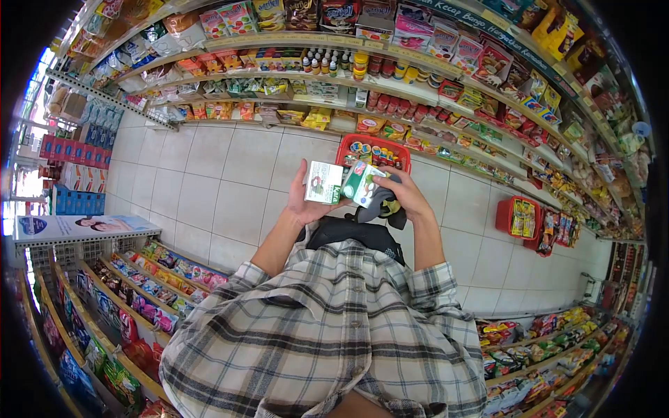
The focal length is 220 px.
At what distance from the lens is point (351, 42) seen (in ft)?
1.526

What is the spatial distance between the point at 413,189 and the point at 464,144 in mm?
783

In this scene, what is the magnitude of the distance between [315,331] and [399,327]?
10.1 centimetres

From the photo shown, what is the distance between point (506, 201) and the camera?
1163 millimetres

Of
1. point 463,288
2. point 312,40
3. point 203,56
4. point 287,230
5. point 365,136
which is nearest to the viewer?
point 287,230

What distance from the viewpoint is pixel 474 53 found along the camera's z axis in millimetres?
386

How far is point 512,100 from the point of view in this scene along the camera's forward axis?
44.1 centimetres

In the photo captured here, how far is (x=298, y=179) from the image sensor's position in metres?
0.423

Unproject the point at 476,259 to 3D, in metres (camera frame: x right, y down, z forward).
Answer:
(0.958, 0.321, 1.194)

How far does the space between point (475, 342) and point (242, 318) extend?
0.351m

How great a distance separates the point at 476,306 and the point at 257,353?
1.613 meters

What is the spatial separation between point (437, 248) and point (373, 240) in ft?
0.457

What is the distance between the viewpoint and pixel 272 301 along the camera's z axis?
27.3cm

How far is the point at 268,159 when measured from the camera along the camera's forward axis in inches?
50.17

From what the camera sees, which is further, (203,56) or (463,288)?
(463,288)

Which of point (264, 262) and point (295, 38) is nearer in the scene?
point (264, 262)

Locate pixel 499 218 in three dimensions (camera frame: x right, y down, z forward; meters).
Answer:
(1.153, 0.051, 1.174)

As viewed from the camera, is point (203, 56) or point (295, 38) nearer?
point (295, 38)

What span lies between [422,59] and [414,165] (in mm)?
867

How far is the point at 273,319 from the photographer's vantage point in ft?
0.743

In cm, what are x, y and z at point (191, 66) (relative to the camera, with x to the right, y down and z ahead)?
(-58.6, -59.3, 57.5)

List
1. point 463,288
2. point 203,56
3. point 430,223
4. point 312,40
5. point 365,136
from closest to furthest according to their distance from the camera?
1. point 430,223
2. point 312,40
3. point 203,56
4. point 365,136
5. point 463,288

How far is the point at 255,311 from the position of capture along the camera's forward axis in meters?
0.239
